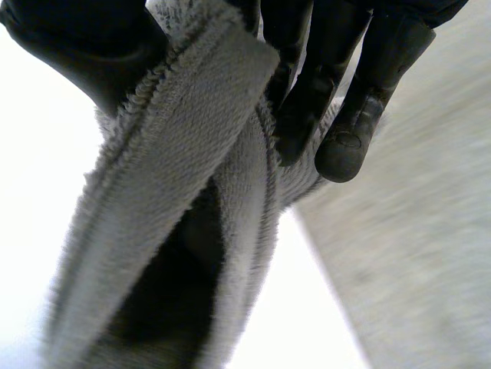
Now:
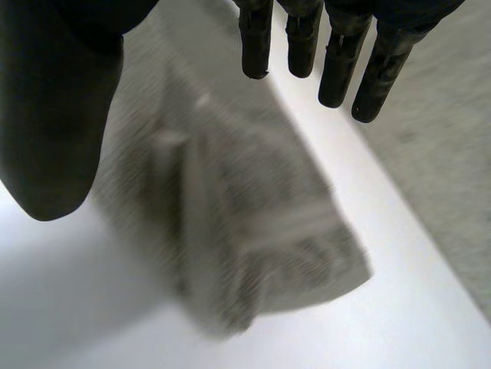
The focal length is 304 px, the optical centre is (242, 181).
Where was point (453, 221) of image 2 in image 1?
out of view
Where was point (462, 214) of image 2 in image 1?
out of view
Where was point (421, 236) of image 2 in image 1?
out of view
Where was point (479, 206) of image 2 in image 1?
out of view
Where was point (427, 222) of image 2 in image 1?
out of view
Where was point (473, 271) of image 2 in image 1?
out of view
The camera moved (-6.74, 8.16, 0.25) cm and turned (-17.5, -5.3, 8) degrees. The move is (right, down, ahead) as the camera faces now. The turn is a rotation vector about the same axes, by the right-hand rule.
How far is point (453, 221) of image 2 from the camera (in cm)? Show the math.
In image 1: out of view, so can't triangulate
Depth ≈ 56.3 cm
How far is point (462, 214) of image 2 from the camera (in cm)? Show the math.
In image 1: out of view, so can't triangulate
Depth ≈ 55.3 cm
